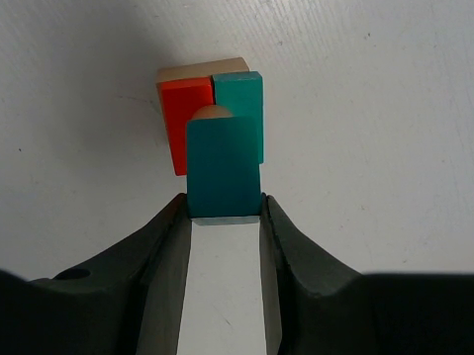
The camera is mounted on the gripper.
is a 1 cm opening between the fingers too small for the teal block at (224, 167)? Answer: Yes.
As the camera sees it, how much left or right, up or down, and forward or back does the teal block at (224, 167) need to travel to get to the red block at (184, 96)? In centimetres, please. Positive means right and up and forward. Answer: (-2.2, 3.4, 5.9)
